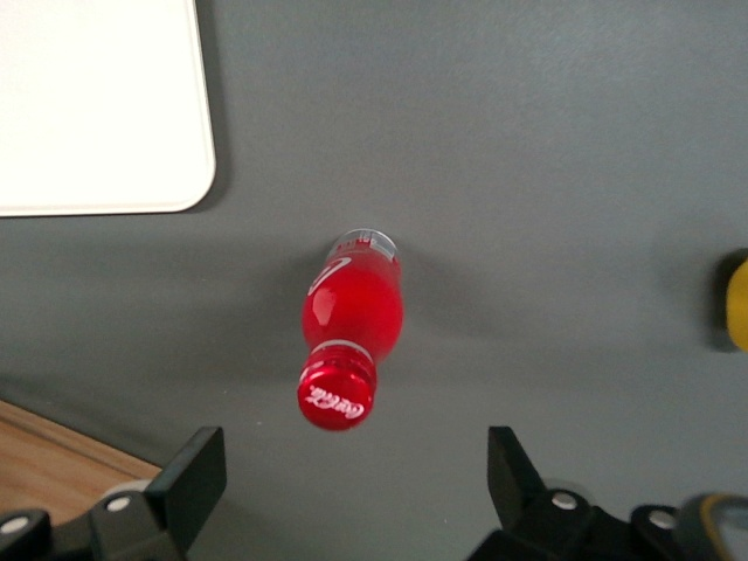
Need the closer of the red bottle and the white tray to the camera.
It looks like the red bottle is nearer.
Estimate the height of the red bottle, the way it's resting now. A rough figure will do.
It's 183 mm tall.
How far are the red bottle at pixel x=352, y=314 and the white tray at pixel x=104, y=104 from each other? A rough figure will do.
235 mm or so.
